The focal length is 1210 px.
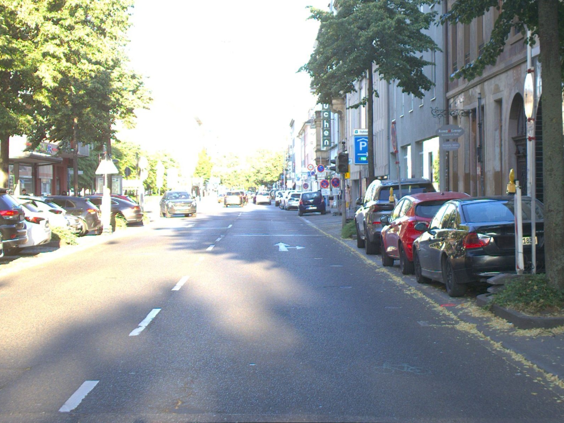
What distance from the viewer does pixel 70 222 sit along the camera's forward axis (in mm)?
36796

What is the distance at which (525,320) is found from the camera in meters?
13.3

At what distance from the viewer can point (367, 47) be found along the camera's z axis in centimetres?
3659

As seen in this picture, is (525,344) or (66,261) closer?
(525,344)

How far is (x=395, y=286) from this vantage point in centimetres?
1985

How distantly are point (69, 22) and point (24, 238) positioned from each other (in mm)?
7921

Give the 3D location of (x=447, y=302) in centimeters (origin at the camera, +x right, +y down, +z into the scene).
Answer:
(231, 126, 1690)

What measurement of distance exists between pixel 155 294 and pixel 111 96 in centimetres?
3328

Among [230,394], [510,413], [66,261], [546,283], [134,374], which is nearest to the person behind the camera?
[510,413]

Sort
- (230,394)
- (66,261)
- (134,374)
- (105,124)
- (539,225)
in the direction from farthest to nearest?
(105,124), (66,261), (539,225), (134,374), (230,394)

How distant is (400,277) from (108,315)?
25.0 feet

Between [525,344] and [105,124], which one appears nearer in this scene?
[525,344]

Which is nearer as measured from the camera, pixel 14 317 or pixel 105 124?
pixel 14 317

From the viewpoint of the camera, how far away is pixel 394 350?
11.9 metres

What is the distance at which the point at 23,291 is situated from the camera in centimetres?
1927

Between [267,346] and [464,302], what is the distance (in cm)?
544

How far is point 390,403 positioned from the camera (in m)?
8.94

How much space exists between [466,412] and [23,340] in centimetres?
574

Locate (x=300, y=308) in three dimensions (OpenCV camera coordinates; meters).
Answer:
(0.24, 1.29, 16.21)

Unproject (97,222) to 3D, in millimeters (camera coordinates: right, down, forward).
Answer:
(-6451, 403, 42221)

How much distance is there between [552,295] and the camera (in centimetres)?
1416

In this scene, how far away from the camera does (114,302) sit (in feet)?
55.1

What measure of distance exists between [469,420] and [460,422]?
0.08 metres
